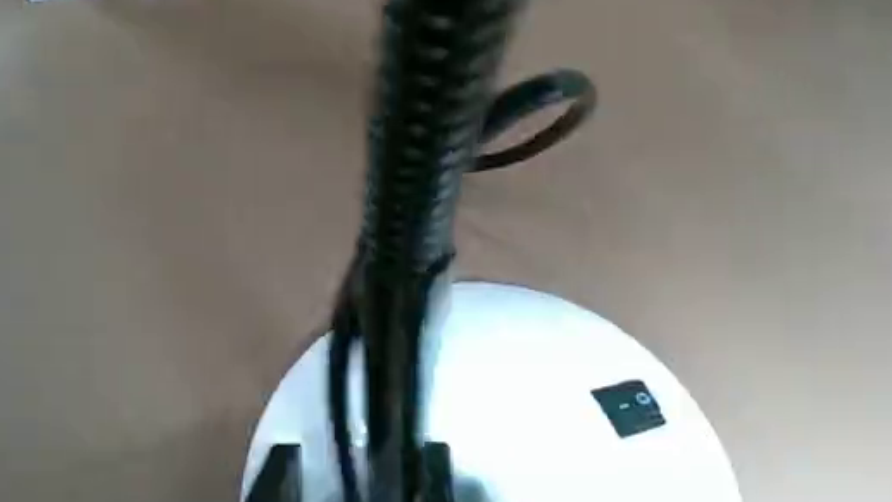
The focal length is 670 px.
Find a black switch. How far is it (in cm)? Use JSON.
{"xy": [628, 404], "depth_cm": 19.9}
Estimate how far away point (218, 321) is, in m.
0.227
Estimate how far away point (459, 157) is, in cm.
7.8
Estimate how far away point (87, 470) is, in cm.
19.5
